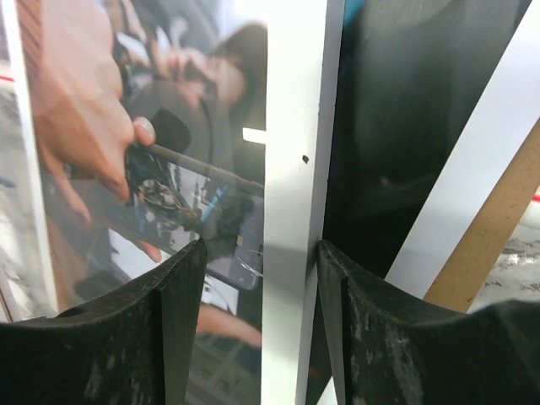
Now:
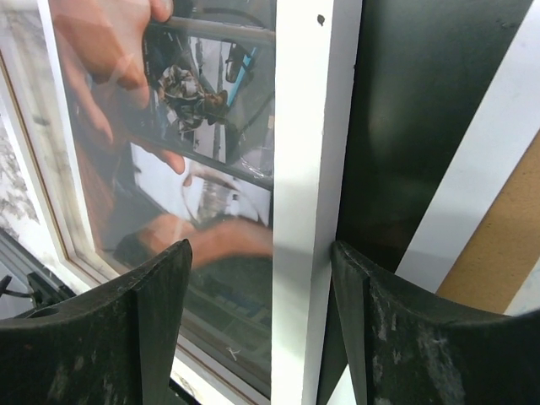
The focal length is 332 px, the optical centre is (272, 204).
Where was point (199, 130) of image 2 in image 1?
[175, 233]
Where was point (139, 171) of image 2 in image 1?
[116, 252]
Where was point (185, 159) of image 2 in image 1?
[161, 251]
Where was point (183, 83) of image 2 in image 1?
[162, 194]
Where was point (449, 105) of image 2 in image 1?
[371, 258]
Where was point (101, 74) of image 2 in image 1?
[82, 169]
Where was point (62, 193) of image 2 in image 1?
[26, 252]
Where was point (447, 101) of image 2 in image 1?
[370, 256]
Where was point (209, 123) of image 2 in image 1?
[185, 230]
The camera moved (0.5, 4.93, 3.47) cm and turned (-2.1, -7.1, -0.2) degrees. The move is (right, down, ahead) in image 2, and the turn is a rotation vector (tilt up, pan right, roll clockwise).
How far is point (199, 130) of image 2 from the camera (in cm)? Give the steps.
Same point in image 1: (175, 233)
Lens distortion: small
Corrected for the turn = (175, 233) rotated by (2.1, 7.1, 0.2) degrees = (218, 220)
Shift in y = 220 - 130 = 90 px
Pixels from centre = 220 - 204 = 16 px
Depth = (focal length * move down - pixels from centre * move ahead) / shift = (332 * 4.93 - 16 * 3.47) / 90 = (1636.76 - 55.52) / 90 = 1581.24 / 90 = 17.6 cm
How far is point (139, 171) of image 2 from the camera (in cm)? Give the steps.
Same point in image 1: (116, 252)
Lens distortion: small
Corrected for the turn = (116, 252) rotated by (2.1, 7.1, 0.2) degrees = (164, 237)
Shift in y = 237 - 171 = 66 px
Pixels from centre = 237 - 204 = 33 px
Depth = (focal length * move down - pixels from centre * move ahead) / shift = (332 * 4.93 - 33 * 3.47) / 66 = (1636.76 - 114.51) / 66 = 1522.25 / 66 = 23.1 cm
